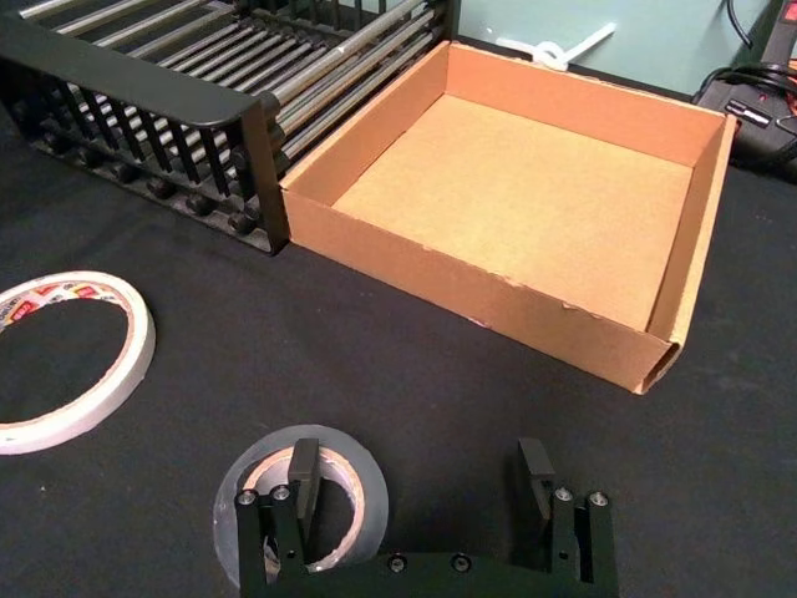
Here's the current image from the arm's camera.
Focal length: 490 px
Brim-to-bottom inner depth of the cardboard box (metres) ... 0.04
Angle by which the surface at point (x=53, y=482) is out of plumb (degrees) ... 90
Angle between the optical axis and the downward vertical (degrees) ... 40
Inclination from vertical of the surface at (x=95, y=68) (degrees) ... 88
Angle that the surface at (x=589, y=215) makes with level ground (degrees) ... 0
